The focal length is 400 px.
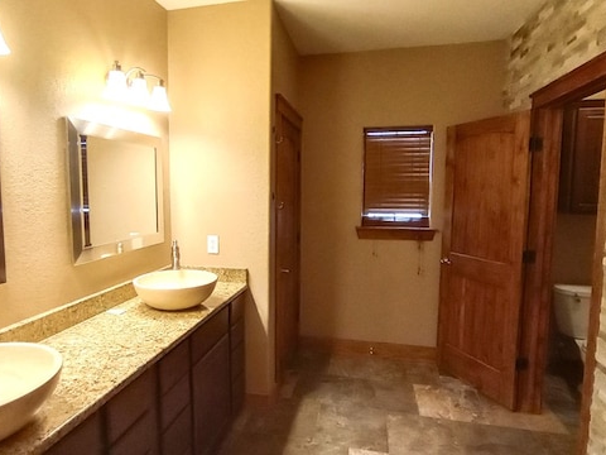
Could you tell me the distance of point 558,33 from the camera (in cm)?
245

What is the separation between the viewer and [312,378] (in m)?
3.18

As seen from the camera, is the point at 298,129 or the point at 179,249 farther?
the point at 298,129

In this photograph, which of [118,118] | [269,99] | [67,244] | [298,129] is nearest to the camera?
[67,244]

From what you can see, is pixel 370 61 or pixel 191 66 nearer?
pixel 191 66

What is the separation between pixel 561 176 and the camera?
329 cm

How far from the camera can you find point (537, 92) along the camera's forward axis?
2.69 m

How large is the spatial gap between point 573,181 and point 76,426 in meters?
3.57

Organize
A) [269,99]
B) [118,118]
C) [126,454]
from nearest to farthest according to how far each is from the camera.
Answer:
[126,454] < [118,118] < [269,99]

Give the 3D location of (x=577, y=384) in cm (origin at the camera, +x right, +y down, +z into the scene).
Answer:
(208, 120, 326)

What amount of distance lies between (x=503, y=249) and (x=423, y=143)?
1.12m

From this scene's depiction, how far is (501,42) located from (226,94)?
2.27m

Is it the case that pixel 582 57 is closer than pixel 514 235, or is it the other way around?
pixel 582 57

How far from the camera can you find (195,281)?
2.37m

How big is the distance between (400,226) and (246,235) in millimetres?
1533

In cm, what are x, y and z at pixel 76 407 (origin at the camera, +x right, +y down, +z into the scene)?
(-64, 51, 108)

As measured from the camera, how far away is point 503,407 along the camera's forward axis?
2.89 metres

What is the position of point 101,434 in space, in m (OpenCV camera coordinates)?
(-0.63, 0.64, 1.19)

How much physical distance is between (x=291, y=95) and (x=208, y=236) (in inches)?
53.5

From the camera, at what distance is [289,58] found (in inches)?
123

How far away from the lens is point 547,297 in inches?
109

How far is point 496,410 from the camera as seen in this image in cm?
286

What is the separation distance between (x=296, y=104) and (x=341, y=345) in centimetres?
219
